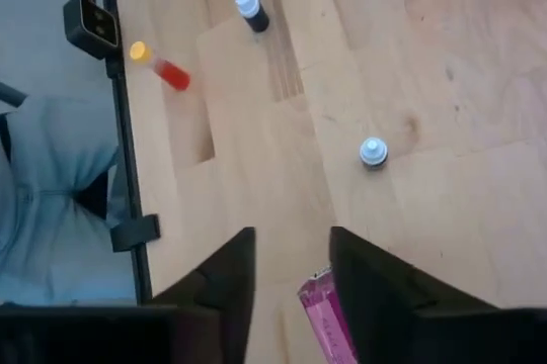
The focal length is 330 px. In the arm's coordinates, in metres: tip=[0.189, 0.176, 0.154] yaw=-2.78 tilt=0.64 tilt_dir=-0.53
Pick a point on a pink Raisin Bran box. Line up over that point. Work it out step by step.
Pink Raisin Bran box: at (317, 294)
Where the gripper would land: (360, 230)
Error right in the picture: about -0.002 m
Error up in the picture: about -0.025 m
Picture right, in the arm's axes = (cos(yaw), sin(yaw)) = (cos(-2.78), sin(-2.78)) = (-0.935, -0.354)
Picture up, in the arm's axes = (-sin(yaw), cos(yaw)) = (0.354, -0.935)
Move = error right * picture right + error up * picture up = -0.002 * (-0.935, -0.354) + (-0.025) * (0.354, -0.935) = (-0.007, 0.024) m
Target = tip + move = (0.189, 0.176) + (-0.007, 0.024) = (0.182, 0.200) m
Distance to move = sqrt((-0.007)^2 + 0.024^2) = 0.025 m
Lined up before moving (within 0.02 m)? 0.025 >= 0.02, so no
